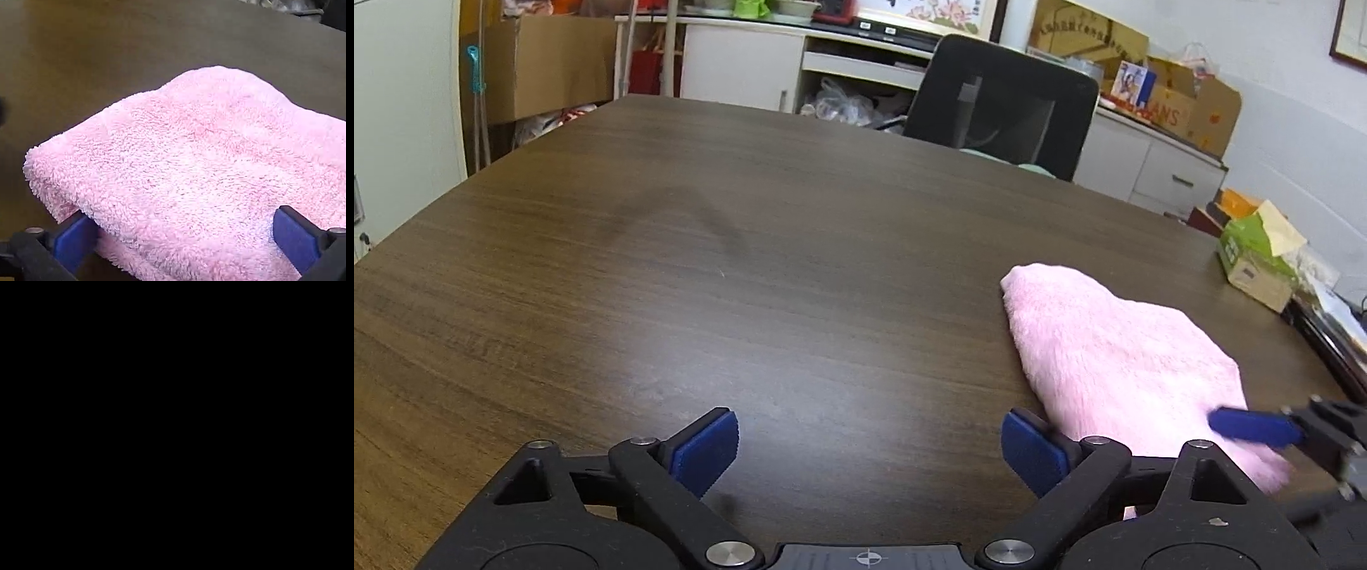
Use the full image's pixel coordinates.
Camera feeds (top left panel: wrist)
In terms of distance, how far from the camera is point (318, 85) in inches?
12.75

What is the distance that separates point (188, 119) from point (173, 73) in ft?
0.500

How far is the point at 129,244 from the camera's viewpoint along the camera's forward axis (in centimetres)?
11.8

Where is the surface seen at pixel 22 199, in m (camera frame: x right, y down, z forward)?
(-0.089, 0.035, 0.181)

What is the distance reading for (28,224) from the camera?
16.8 centimetres

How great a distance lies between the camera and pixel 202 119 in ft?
0.573

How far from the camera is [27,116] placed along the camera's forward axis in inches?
9.74

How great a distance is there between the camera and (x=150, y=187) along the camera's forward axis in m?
0.134

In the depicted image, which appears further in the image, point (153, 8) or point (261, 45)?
point (153, 8)

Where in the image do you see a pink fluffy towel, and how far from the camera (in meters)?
[200, 166], 0.147 meters

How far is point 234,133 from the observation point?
0.558 ft

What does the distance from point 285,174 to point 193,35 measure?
0.293 metres

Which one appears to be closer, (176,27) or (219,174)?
(219,174)

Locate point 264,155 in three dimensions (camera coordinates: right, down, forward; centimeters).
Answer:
(4.4, 0.8, 15.9)

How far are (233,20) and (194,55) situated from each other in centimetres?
16.1

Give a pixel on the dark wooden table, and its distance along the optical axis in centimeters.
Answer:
(92, 31), 39.8 centimeters

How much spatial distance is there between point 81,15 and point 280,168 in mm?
401

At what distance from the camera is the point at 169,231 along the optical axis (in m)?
0.117

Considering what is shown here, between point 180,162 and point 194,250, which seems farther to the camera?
point 180,162
